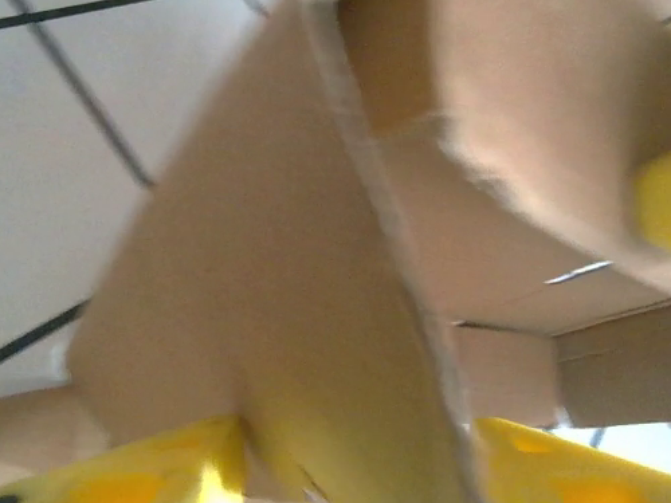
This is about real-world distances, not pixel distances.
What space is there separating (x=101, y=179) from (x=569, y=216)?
0.509 feet

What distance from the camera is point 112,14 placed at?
0.690ft

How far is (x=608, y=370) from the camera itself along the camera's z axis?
24.7 cm

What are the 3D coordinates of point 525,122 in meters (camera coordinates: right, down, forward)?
(0.031, -0.021, 0.086)

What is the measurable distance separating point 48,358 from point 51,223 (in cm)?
4.4

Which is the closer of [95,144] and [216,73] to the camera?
[95,144]

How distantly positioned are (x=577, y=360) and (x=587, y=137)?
199mm

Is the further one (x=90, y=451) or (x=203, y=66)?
(x=203, y=66)

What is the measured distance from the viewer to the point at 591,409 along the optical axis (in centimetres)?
25.6

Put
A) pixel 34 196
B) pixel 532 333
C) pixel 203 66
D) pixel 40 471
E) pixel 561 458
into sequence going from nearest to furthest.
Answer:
1. pixel 561 458
2. pixel 40 471
3. pixel 34 196
4. pixel 203 66
5. pixel 532 333

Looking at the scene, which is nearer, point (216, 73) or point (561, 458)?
point (561, 458)

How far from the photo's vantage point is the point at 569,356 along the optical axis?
0.877 feet

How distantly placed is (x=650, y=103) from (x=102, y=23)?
19.4cm

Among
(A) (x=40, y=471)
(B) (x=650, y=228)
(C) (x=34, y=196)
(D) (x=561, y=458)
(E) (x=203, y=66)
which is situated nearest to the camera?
(D) (x=561, y=458)

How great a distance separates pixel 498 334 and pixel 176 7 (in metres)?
0.213

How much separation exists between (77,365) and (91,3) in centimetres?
14.3

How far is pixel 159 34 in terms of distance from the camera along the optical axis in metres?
0.219

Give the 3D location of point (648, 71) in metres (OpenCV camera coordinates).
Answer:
(0.063, -0.036, 0.104)

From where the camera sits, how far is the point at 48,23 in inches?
7.66

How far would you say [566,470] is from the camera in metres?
0.071

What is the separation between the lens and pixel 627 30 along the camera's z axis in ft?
0.325

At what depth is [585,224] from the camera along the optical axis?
0.324ft

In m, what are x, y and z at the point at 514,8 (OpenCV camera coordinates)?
(0.029, -0.039, 0.083)
